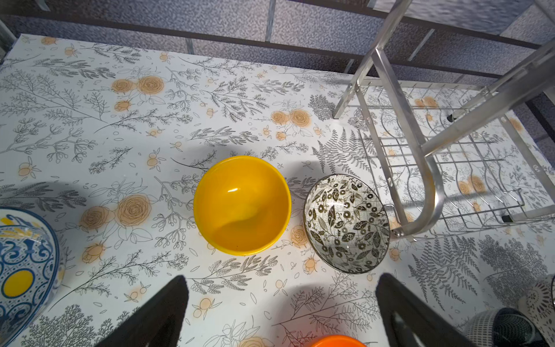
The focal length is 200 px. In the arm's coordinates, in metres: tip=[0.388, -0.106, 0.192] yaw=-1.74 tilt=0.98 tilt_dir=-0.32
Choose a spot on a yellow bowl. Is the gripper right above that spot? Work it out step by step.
Yellow bowl: pixel (241, 204)
Where the gripper would land: (251, 284)
Error right in the image: about -0.021 m
Error up in the image: about 0.091 m
Image right, in the arm's axes = (cos(yaw), sin(yaw)) = (cos(-1.74), sin(-1.74)) = (-0.168, -0.986)
Image up, in the arm's axes = (-sin(yaw), cos(yaw)) = (0.986, -0.168)
Move = error right * image right + error up * image up = -0.021 * (-0.168, -0.986) + 0.091 * (0.986, -0.168) = (0.093, 0.005) m
New position = tip + move = (0.388, -0.106) + (0.093, 0.005) = (0.481, -0.101) m
Distance to move = sqrt(0.093^2 + 0.005^2) = 0.093 m
Lined up (within 0.02 m)? 0.093 >= 0.02, so no
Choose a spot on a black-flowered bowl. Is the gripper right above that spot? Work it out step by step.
Black-flowered bowl: pixel (346, 223)
Where the gripper would land: (251, 284)
Error right in the image: about 0.135 m
Error up in the image: about 0.075 m
Image right, in the arm's axes = (cos(yaw), sin(yaw)) = (cos(-1.74), sin(-1.74)) = (-0.168, -0.986)
Image up, in the arm's axes = (-sin(yaw), cos(yaw)) = (0.986, -0.168)
Move = error right * image right + error up * image up = 0.135 * (-0.168, -0.986) + 0.075 * (0.986, -0.168) = (0.051, -0.146) m
New position = tip + move = (0.388, -0.106) + (0.051, -0.146) = (0.439, -0.252) m
Distance to move = sqrt(0.051^2 + (-0.146)^2) = 0.155 m
Lined up (within 0.02 m)? 0.155 >= 0.02, so no
